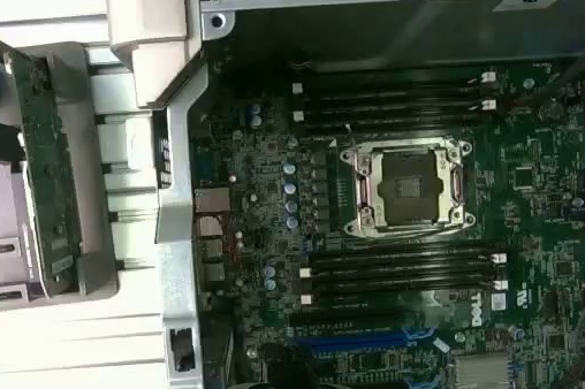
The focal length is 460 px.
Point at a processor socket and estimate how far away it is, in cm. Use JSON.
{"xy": [409, 181], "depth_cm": 35.1}
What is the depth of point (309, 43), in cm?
27.6
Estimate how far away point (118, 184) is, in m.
0.369
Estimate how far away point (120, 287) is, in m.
0.369
